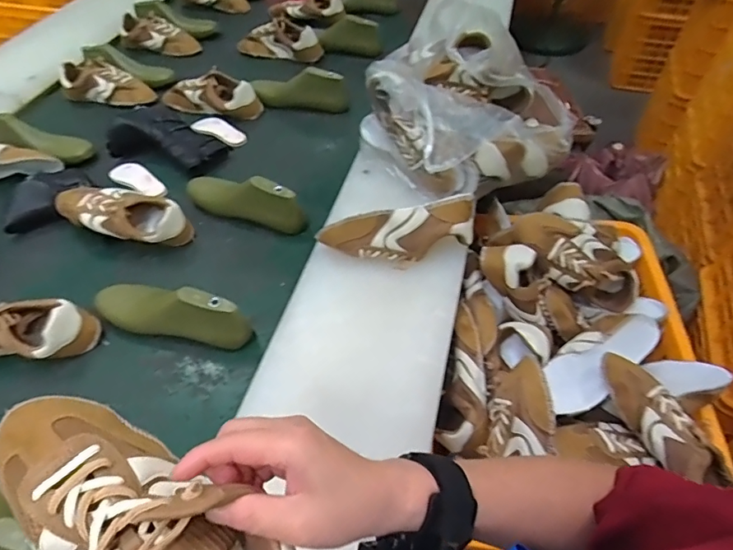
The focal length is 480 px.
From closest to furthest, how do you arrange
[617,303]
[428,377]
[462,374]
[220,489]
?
[220,489] < [428,377] < [462,374] < [617,303]

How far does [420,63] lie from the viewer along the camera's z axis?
88.1 centimetres

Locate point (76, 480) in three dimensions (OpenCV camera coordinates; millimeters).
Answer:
(-167, 118, 275)

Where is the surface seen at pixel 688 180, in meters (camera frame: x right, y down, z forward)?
(1.155, -0.337, 1.719)

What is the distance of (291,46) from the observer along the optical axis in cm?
126.6

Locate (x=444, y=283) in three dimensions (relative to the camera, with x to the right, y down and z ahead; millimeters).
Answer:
(121, 13, 745)

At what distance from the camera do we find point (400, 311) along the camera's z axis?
68.3 centimetres

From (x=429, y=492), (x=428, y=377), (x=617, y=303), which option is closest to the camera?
(x=429, y=492)

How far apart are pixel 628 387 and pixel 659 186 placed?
1644 mm

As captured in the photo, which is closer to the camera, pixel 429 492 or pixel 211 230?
pixel 429 492

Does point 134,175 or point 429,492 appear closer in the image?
point 429,492

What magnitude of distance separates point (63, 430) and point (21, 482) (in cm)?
3.3

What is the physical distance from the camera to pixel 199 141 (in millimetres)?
1022

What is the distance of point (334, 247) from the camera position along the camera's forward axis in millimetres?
750

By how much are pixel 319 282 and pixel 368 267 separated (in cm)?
8.0

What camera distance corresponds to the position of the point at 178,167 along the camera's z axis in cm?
98.3

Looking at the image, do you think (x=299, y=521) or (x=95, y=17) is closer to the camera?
(x=299, y=521)

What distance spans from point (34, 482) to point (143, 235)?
60.0cm

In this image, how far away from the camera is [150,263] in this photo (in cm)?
84.6

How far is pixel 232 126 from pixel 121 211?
1.223ft

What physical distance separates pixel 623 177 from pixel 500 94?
149.8 cm

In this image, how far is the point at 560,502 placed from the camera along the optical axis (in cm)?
33.2

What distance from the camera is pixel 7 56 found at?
4.215 ft
